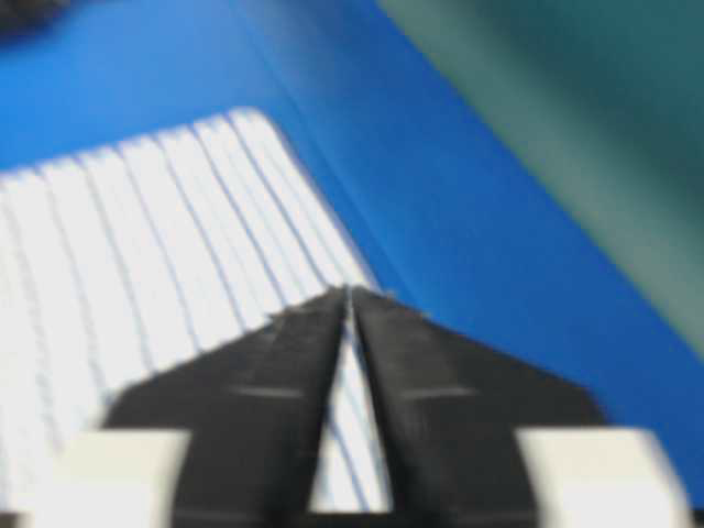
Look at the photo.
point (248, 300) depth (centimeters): 41.6
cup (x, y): Not in frame.
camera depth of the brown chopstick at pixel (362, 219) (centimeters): Not in view.
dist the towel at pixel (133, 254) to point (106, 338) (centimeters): 6.5
